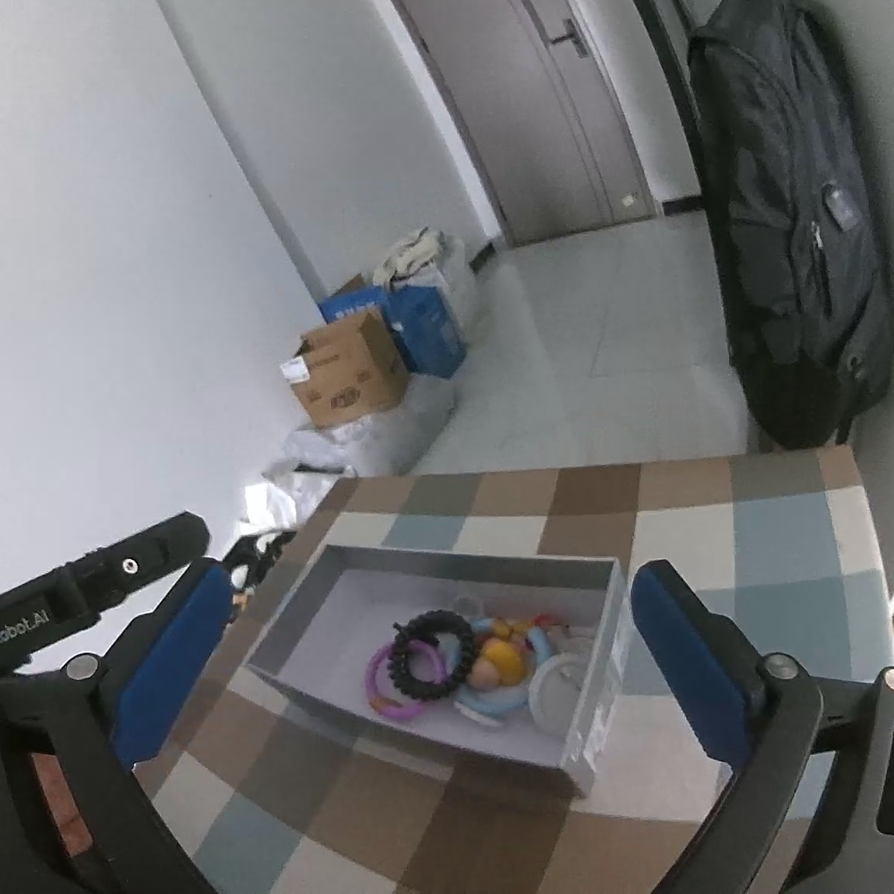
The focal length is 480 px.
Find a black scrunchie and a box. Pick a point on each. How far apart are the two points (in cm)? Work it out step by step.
Black scrunchie: pixel (436, 621), depth ≈ 24.6 cm
Box: pixel (345, 371), depth ≈ 119.2 cm
Gap across the image ≈ 32.7 cm
Depth gap = 119.2 - 24.6 = 94.6 cm
Distance = √(gap across the image² + depth gap²) = √(32.7² + 94.6²) = 100.1 cm
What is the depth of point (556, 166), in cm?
211.8
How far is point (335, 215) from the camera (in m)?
1.535
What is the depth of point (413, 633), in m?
0.251
